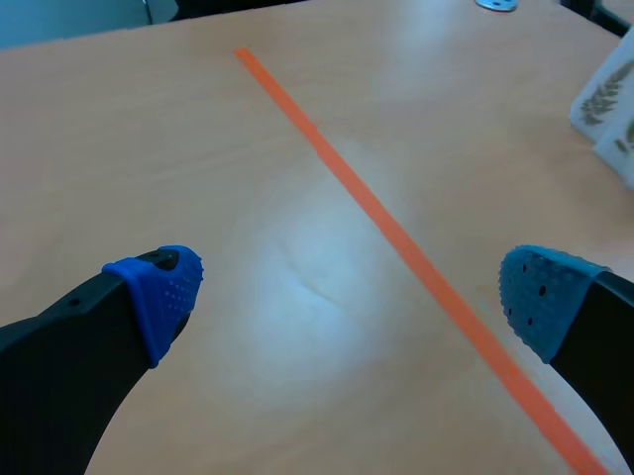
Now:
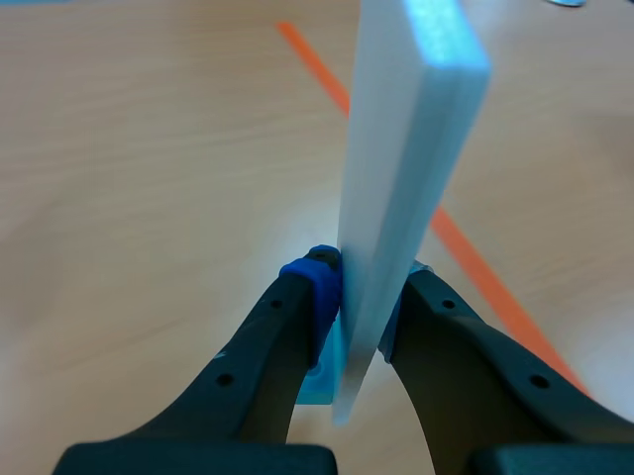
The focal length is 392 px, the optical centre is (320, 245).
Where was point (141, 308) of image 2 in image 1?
hidden
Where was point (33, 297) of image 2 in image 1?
hidden
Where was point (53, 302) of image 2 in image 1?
hidden
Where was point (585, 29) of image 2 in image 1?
[516, 31]
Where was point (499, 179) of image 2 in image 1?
[442, 182]
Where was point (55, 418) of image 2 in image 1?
hidden
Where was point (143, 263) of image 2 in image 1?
hidden
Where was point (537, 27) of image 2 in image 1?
[473, 32]
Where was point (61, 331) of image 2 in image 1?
hidden
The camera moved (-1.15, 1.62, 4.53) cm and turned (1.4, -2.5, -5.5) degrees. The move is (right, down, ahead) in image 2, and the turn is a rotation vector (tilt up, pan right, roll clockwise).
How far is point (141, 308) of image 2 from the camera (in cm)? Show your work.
Same point in image 1: hidden, so can't triangulate
Depth ≈ 22.7 cm
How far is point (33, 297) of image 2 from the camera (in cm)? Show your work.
Same point in image 1: hidden, so can't triangulate
Depth ≈ 22.5 cm
